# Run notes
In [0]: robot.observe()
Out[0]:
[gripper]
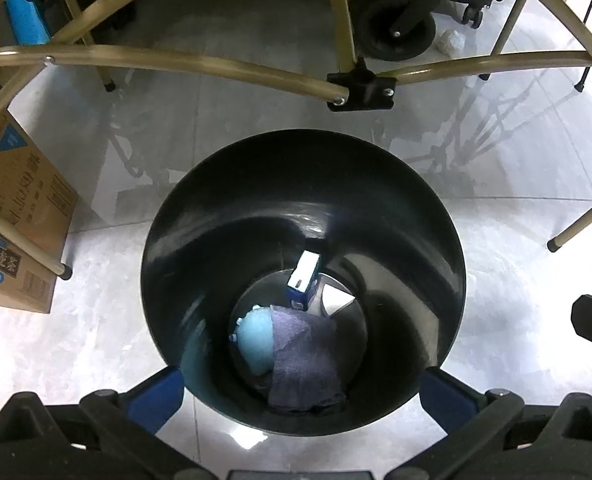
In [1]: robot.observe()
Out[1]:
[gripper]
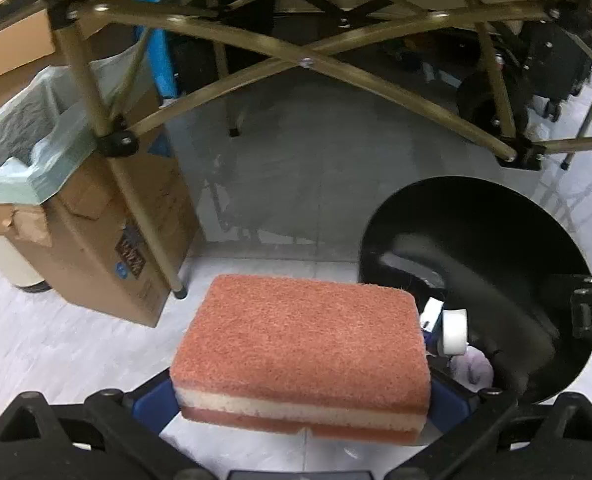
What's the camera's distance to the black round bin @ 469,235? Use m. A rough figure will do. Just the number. 0.37
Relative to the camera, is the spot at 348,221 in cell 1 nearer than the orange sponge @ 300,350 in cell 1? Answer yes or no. no
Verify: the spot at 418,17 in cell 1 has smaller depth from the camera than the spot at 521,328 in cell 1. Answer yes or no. yes
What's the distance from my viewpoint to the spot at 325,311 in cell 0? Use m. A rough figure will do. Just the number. 0.48
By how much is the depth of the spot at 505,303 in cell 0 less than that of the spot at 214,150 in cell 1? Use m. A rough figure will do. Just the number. 0.30
